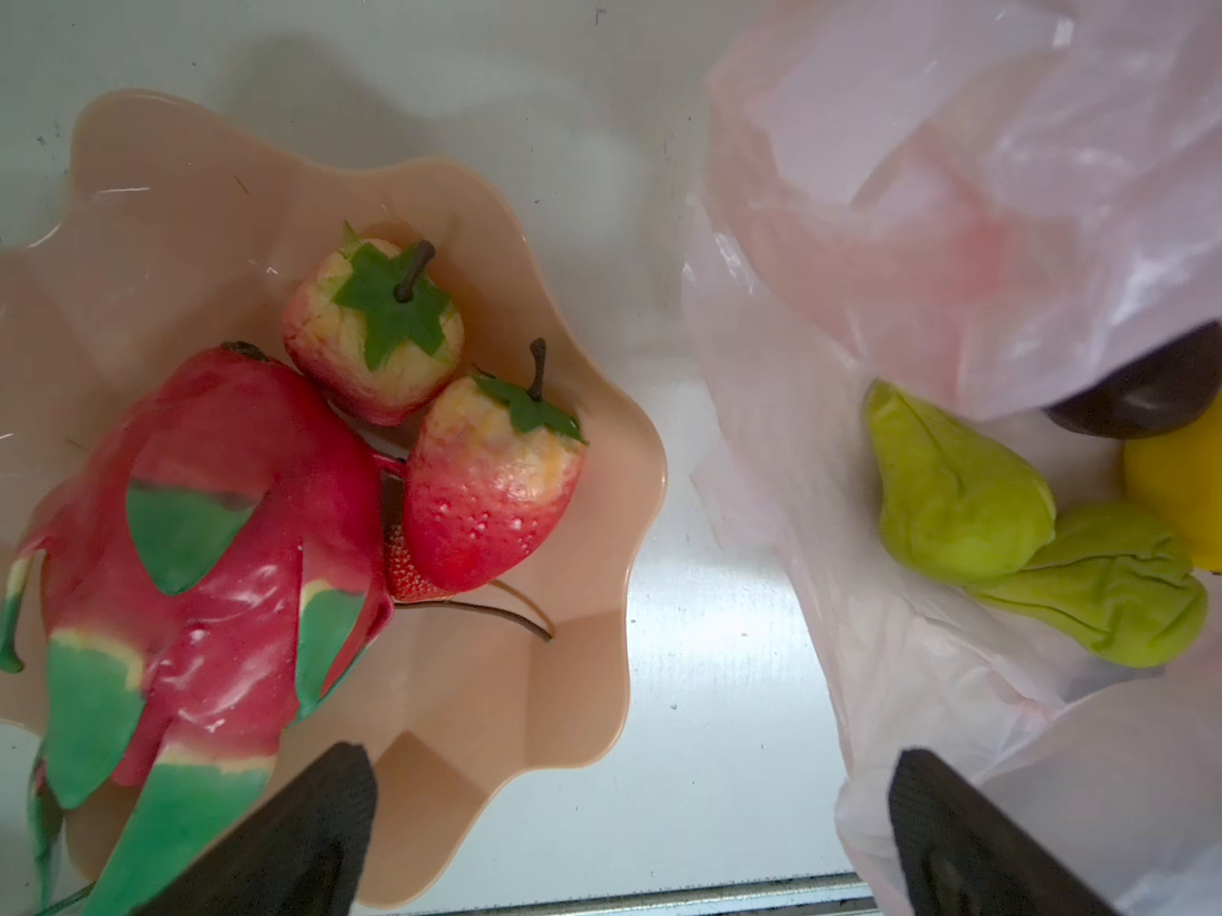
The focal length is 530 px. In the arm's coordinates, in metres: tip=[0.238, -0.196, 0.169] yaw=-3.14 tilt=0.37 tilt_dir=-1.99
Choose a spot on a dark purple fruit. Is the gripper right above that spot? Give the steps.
Dark purple fruit: at (1158, 393)
Going straight down, the gripper lands at: (587, 571)
Error right in the picture ≈ 0.227 m
Error up in the picture ≈ 0.065 m
Picture right, in the arm's axes = (cos(yaw), sin(yaw)) = (cos(-3.14), sin(-3.14)) = (-1.000, -0.002)
Picture up, in the arm's axes = (-sin(yaw), cos(yaw)) = (0.002, -1.000)
Move = error right × picture right + error up × picture up = 0.227 × (-1.000, -0.002) + 0.065 × (0.002, -1.000) = (-0.227, -0.065) m
Goal = tip + move = (0.238, -0.196) + (-0.227, -0.065) = (0.011, -0.261) m
Distance to move = √((-0.227)² + (-0.065)²) = 0.236 m
Lined up (within 0.02 m)? 0.236 ≥ 0.02, so no
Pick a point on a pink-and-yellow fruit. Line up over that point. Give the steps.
Pink-and-yellow fruit: at (373, 323)
Going straight down, the gripper lands at: (587, 571)
Error right in the picture ≈ -0.064 m
Error up in the picture ≈ 0.083 m
Picture right, in the arm's axes = (cos(yaw), sin(yaw)) = (cos(-3.14), sin(-3.14)) = (-1.000, -0.002)
Picture up, in the arm's axes = (-sin(yaw), cos(yaw)) = (0.002, -1.000)
Move = error right × picture right + error up × picture up = -0.064 × (-1.000, -0.002) + 0.083 × (0.002, -1.000) = (0.064, -0.083) m
Goal = tip + move = (0.238, -0.196) + (0.064, -0.083) = (0.302, -0.279) m
Distance to move = √(0.064² + (-0.083)²) = 0.105 m
Already lined up (within 0.02 m)? 0.105 ≥ 0.02, so no
